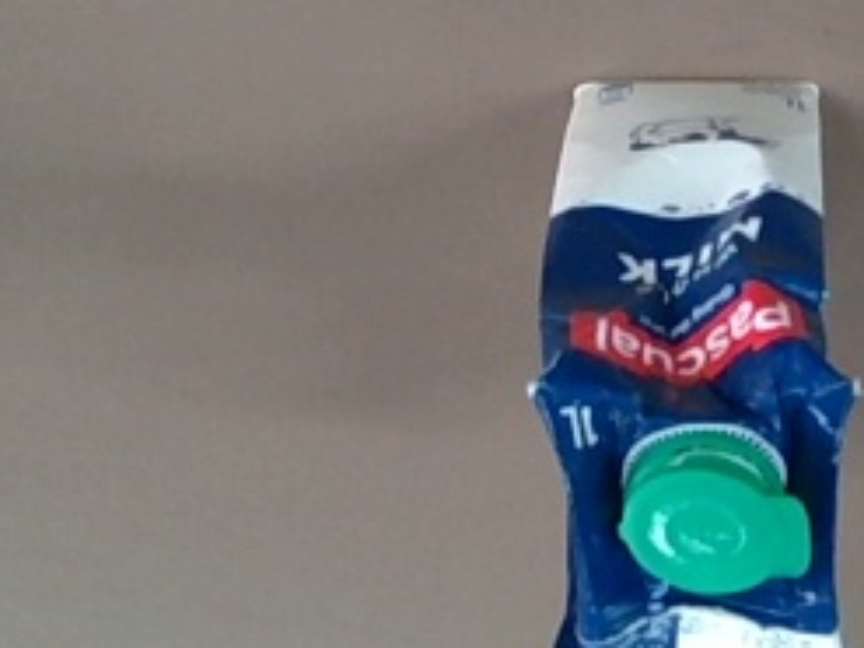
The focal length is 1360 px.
Guess how far the green cap at 715,523 is from the lens.
=> Approx. 24.9 centimeters
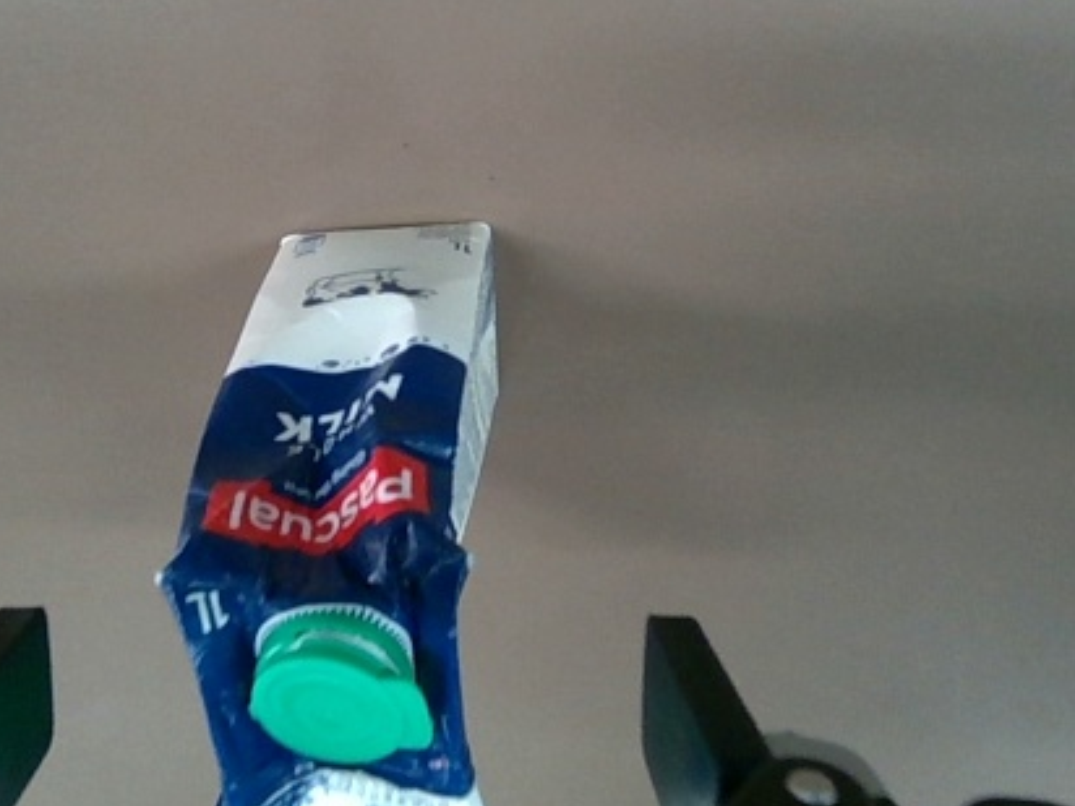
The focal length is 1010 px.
Guess how far the green cap at 340,697 is from the lens.
=> Approx. 18.7 centimeters
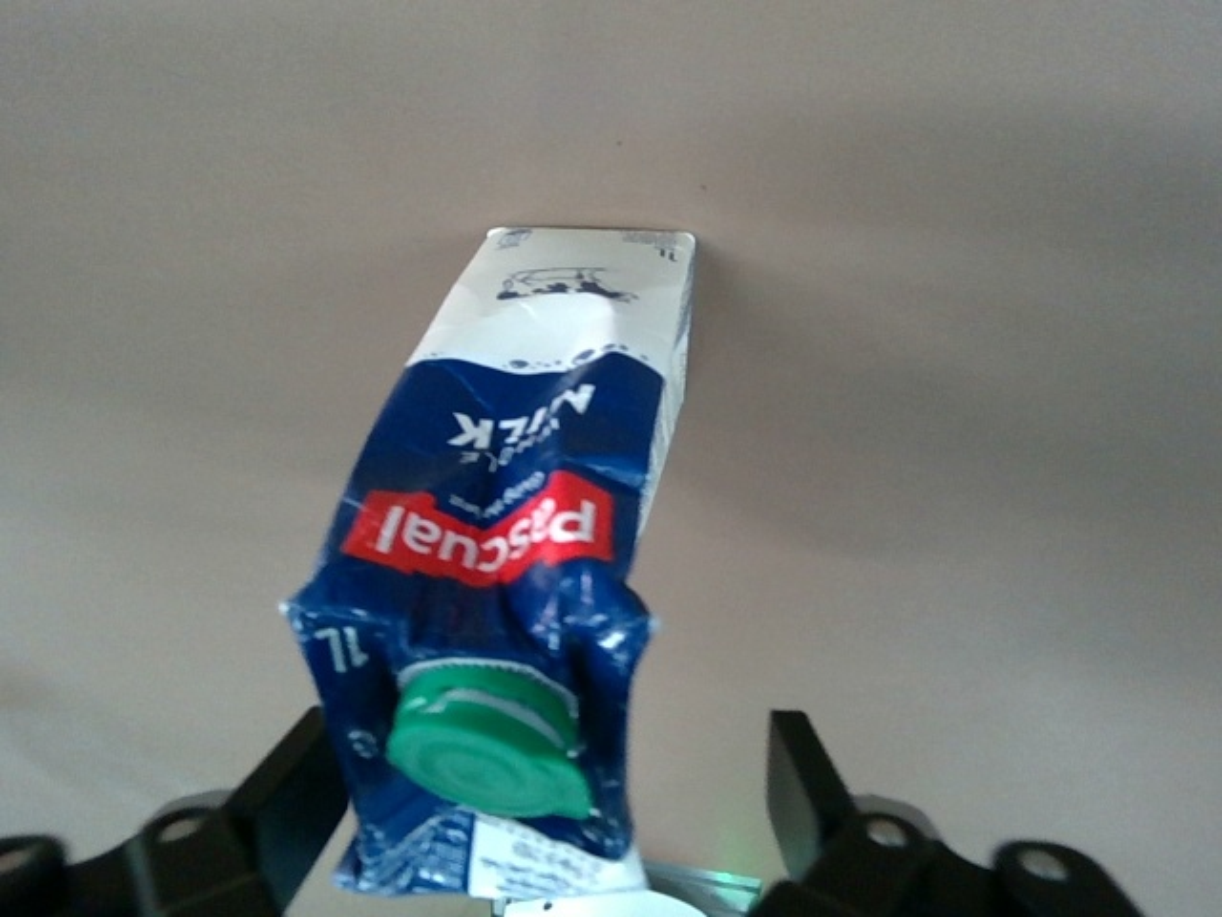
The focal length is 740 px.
Guess how far the green cap at 482,734 is from the lens.
=> Approx. 11.2 centimeters
